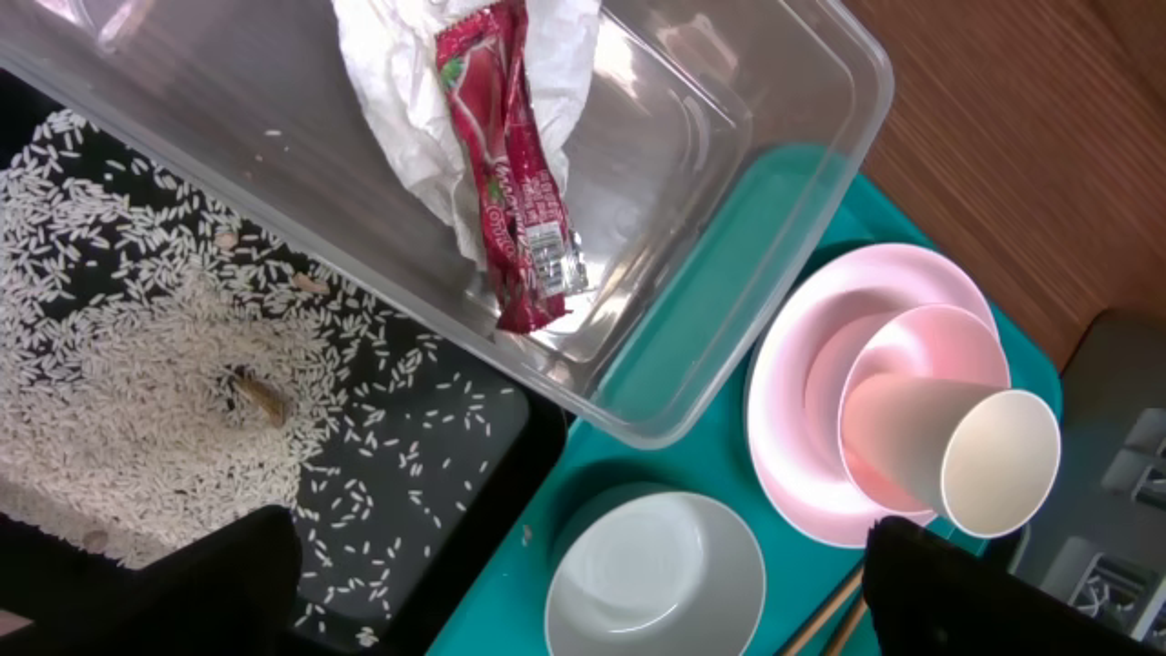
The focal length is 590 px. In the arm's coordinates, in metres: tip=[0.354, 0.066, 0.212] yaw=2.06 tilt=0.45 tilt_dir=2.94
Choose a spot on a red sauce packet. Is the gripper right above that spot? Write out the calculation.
Red sauce packet: pixel (532, 256)
Spot straight below the gripper: (460, 348)
Offset right in the image ≈ 0.029 m
Offset up in the image ≈ 0.047 m
Image right, in the arm's axes = (cos(yaw), sin(yaw)) = (cos(2.06), sin(2.06)) = (-0.470, 0.883)
Image up, in the arm's axes = (-sin(yaw), cos(yaw)) = (-0.883, -0.470)
Move = offset right × image right + offset up × image up = 0.029 × (-0.470, 0.883) + 0.047 × (-0.883, -0.470) = (-0.055, 0.004) m
New position = tip + move = (0.354, 0.066) + (-0.055, 0.004) = (0.299, 0.070) m
Length of the move = √((-0.055)² + 0.004²) = 0.055 m
Lined up (within 0.02 m)? 0.055 ≥ 0.02, so no
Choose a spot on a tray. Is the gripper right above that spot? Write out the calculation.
Tray: pixel (496, 620)
Spot straight below the gripper: (460, 348)
Offset right in the image ≈ 0.017 m
Offset up in the image ≈ -0.153 m
Image right, in the arm's axes = (cos(yaw), sin(yaw)) = (cos(2.06), sin(2.06)) = (-0.470, 0.883)
Image up, in the arm's axes = (-sin(yaw), cos(yaw)) = (-0.883, -0.470)
Move = offset right × image right + offset up × image up = 0.017 × (-0.470, 0.883) + (-0.153) × (-0.883, -0.470) = (0.127, 0.087) m
New position = tip + move = (0.354, 0.066) + (0.127, 0.087) = (0.481, 0.153) m
Length of the move = √(0.127² + 0.087²) = 0.154 m
Lined up (within 0.02 m)? 0.154 ≥ 0.02, so no
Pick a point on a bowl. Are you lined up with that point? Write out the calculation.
Bowl: pixel (658, 584)
Spot straight below the gripper: (460, 348)
Offset right in the image ≈ 0.111 m
Offset up in the image ≈ -0.143 m
Image right, in the arm's axes = (cos(yaw), sin(yaw)) = (cos(2.06), sin(2.06)) = (-0.470, 0.883)
Image up, in the arm's axes = (-sin(yaw), cos(yaw)) = (-0.883, -0.470)
Move = offset right × image right + offset up × image up = 0.111 × (-0.470, 0.883) + (-0.143) × (-0.883, -0.470) = (0.074, 0.165) m
New position = tip + move = (0.354, 0.066) + (0.074, 0.165) = (0.428, 0.231) m
Length of the move = √(0.074² + 0.165²) = 0.181 m
Lined up (within 0.02 m)? 0.181 ≥ 0.02, so no
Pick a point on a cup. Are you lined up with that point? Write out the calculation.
Cup: pixel (957, 438)
Spot straight below the gripper: (460, 348)
Offset right in the image ≈ 0.223 m
Offset up in the image ≈ -0.038 m
Image right, in the arm's axes = (cos(yaw), sin(yaw)) = (cos(2.06), sin(2.06)) = (-0.470, 0.883)
Image up, in the arm's axes = (-sin(yaw), cos(yaw)) = (-0.883, -0.470)
Move = offset right × image right + offset up × image up = 0.223 × (-0.470, 0.883) + (-0.038) × (-0.883, -0.470) = (-0.071, 0.215) m
New position = tip + move = (0.354, 0.066) + (-0.071, 0.215) = (0.283, 0.281) m
Length of the move = √((-0.071)² + 0.215²) = 0.226 m
Lined up (within 0.02 m)? 0.226 ≥ 0.02, so no
